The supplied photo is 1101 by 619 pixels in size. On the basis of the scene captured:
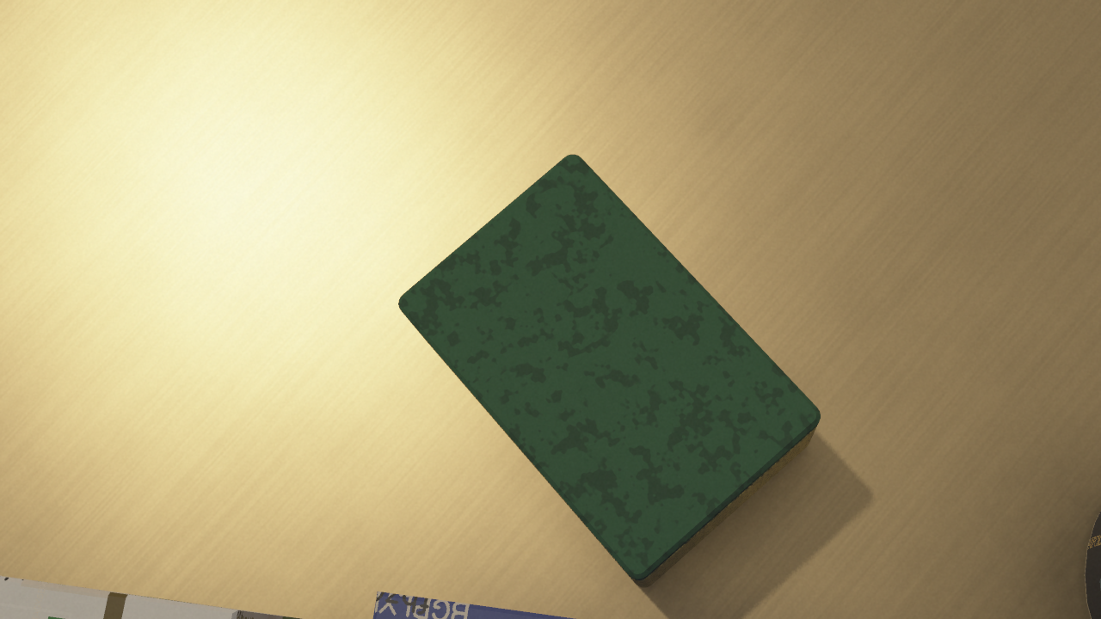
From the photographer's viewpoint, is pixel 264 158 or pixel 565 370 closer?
pixel 565 370

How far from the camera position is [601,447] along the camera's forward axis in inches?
12.69

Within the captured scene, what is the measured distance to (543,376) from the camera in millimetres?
328

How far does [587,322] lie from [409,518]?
7.4 cm

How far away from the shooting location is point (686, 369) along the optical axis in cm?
32.5

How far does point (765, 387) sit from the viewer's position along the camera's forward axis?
0.322m

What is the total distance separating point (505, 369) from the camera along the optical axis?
32.9 centimetres

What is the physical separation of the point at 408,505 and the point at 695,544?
0.074 m

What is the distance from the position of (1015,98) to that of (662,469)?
5.67 inches

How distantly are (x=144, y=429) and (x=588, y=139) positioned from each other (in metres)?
0.142

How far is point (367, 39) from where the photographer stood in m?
0.395

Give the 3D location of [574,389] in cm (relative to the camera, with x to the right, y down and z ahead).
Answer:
(0.6, 1.9, 32.6)

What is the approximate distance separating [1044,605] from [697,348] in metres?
0.106

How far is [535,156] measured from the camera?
0.381m

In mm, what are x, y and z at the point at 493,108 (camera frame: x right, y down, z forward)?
(-16, -55, 386)

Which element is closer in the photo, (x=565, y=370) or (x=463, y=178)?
(x=565, y=370)

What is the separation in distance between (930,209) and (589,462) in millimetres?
118

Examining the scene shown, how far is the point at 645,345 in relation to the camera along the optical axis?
12.89 inches

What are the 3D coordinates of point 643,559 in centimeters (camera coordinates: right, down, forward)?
(2.1, 5.6, 31.5)

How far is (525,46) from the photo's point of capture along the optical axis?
0.390 m

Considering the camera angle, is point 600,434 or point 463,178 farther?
point 463,178
